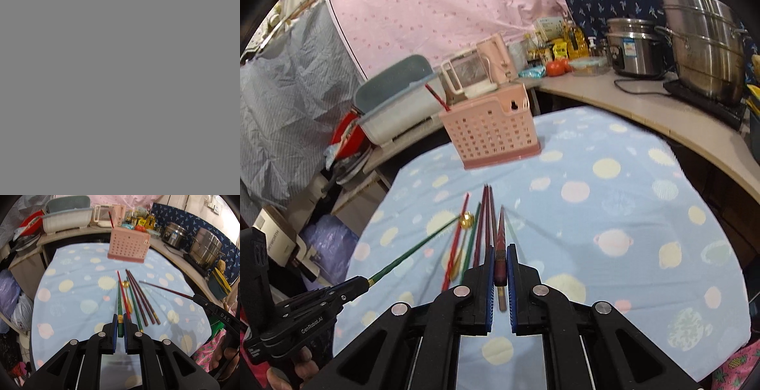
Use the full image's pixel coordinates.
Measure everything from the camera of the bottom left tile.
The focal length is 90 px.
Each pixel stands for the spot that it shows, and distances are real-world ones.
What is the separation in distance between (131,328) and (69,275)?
0.990 ft

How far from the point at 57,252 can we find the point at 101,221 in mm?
490

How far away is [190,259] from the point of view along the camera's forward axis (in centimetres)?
57.0

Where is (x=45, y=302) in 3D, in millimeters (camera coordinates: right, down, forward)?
(-218, 30, 202)

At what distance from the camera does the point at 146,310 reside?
0.263 metres

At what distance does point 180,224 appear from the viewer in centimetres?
72.4

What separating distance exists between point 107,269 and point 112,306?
0.165 m

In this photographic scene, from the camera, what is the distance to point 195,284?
1.715 ft

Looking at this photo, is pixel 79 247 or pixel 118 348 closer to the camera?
pixel 118 348

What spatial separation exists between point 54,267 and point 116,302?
0.303 metres

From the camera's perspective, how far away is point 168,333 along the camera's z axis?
0.222 m

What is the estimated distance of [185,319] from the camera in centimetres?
26.4

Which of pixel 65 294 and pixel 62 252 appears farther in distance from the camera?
pixel 62 252

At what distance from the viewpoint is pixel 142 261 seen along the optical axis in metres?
0.445

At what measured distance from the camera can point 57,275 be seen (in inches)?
11.11

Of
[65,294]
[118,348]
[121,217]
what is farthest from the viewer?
[121,217]

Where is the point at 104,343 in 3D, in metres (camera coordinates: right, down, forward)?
(-0.013, 0.041, 0.066)
